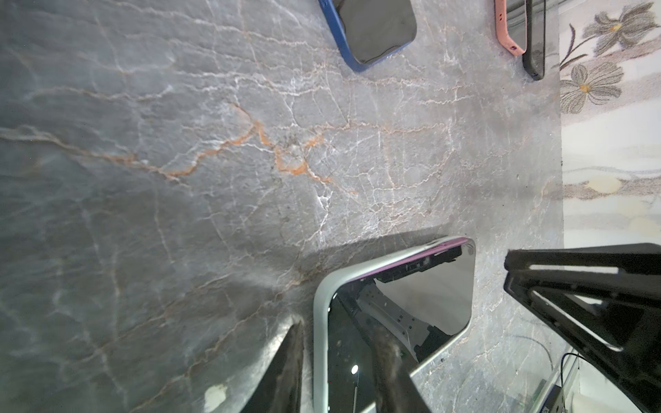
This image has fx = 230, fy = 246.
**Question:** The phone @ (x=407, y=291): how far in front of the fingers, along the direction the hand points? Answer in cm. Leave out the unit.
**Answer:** 4.5

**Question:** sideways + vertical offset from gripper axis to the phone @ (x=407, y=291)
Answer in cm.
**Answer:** right 4.5; down 2.4

